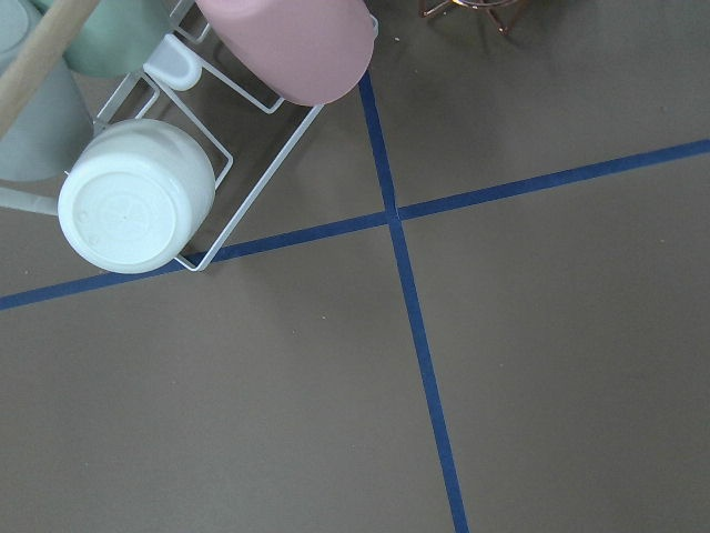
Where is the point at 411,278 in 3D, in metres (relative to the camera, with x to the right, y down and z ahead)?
(0.041, 0.006, 0.384)

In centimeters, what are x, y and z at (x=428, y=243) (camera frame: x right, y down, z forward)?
(5.4, -1.9, 38.3)

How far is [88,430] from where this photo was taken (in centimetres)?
40.3

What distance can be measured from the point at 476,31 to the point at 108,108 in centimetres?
28.0

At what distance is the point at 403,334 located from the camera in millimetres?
386

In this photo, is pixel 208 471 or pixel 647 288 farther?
pixel 208 471

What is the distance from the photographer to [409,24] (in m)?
0.380

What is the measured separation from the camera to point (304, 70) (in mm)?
282

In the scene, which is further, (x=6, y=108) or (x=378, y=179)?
(x=378, y=179)

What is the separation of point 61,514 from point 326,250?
297mm

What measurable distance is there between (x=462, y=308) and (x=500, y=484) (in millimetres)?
135

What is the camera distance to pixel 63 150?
11.94 inches

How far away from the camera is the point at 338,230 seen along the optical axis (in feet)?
1.270

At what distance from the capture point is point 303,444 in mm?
392

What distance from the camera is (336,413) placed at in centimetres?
39.0

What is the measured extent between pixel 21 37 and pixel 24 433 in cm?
30.8

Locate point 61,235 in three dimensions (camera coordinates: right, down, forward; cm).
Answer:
(-22.8, -2.6, 40.1)

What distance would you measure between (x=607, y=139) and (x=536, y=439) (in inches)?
8.84

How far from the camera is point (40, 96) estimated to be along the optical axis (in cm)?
27.2

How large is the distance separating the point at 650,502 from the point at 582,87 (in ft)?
1.008

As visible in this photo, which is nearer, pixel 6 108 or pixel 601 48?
pixel 6 108
